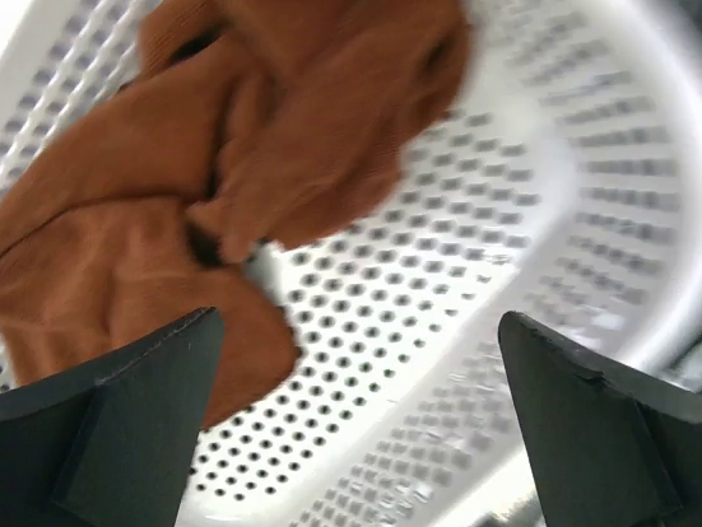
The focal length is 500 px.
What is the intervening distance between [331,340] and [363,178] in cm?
9.6

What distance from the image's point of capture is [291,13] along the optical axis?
0.189 m

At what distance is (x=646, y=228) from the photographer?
170 mm

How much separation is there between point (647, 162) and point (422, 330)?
131 mm

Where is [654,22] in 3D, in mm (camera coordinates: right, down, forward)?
(88, -70, 140)

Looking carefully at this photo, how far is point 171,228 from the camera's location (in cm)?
23.1

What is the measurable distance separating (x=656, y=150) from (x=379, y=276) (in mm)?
136

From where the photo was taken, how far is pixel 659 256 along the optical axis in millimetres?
165

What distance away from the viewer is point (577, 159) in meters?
0.208

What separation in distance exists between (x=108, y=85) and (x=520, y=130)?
0.588 feet

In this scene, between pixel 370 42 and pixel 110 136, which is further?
pixel 110 136

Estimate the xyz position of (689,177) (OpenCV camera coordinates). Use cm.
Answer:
(10.6, -2.7, 15.0)

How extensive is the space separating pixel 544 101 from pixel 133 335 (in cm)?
21.9

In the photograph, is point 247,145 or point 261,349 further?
point 261,349

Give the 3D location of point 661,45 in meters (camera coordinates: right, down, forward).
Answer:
(0.091, -0.064, 0.140)

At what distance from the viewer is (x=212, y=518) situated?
30.1 centimetres

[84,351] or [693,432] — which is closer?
[693,432]

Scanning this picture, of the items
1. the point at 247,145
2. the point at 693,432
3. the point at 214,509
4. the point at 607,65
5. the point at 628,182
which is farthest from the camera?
the point at 214,509

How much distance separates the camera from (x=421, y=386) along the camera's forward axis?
25.8 cm

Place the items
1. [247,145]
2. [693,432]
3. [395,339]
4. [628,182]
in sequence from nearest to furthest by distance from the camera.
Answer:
[693,432], [628,182], [247,145], [395,339]

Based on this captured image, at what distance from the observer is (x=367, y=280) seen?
255mm

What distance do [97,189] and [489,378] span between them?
0.196m

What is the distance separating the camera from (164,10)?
202 millimetres
